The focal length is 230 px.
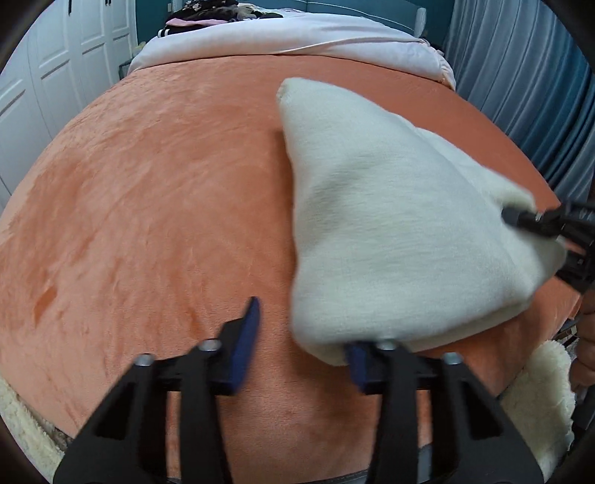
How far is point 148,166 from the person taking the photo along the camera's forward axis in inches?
8.90

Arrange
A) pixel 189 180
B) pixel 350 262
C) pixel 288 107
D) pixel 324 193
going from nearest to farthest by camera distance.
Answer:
pixel 350 262
pixel 324 193
pixel 288 107
pixel 189 180

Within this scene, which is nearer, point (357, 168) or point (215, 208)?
point (357, 168)

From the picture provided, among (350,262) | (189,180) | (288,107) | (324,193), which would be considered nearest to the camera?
(350,262)

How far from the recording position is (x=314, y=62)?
620 millimetres

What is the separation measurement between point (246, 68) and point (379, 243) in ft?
2.22

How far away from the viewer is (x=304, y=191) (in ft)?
0.45

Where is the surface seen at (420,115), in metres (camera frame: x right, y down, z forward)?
(0.305, -0.314, 0.438)

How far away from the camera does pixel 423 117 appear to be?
43.8 cm

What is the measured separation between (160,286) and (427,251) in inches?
6.81

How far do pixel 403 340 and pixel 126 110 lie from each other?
0.58m

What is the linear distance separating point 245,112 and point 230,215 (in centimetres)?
22.0

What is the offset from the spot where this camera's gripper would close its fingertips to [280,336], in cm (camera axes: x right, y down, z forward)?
(-0.9, 2.5, 1.3)

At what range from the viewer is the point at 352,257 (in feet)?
0.33

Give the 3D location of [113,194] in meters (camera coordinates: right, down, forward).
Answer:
(-0.204, -0.057, 0.196)

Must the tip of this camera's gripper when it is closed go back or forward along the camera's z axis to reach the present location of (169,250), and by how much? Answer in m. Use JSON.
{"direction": "forward", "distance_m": 0.040}

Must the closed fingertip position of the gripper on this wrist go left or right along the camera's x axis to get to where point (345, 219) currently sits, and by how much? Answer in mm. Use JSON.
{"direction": "right", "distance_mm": 25}

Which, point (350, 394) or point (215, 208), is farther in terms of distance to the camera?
point (215, 208)

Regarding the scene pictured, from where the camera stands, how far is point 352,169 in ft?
0.39

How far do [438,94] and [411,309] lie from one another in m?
1.10

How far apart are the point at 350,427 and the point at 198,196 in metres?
0.23

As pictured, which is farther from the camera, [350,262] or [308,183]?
[308,183]

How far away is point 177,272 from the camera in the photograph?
16.0cm

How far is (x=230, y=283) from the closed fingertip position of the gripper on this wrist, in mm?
57

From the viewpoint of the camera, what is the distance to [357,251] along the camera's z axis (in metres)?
0.10

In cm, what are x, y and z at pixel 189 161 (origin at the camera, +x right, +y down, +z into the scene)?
(-12.3, -9.7, 23.7)

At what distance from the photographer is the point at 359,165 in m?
0.12
